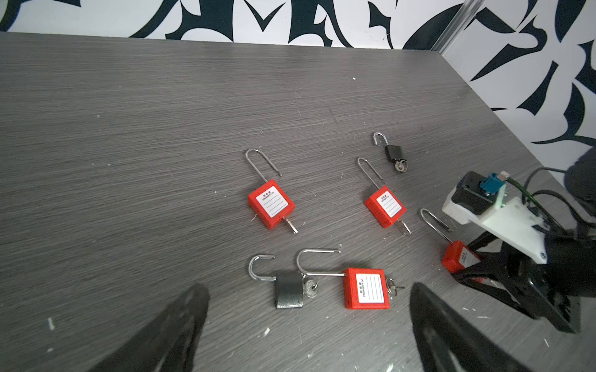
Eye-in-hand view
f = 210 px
- the red padlock at x=365, y=288 sideways distance from gripper: 0.069 m right
- required lateral move for the small black padlock at x=289, y=290: left
- fingertip plane to the small black padlock at x=289, y=290: 0.084 m
- forward reach from fingertips to the red padlock at x=365, y=288: 0.094 m
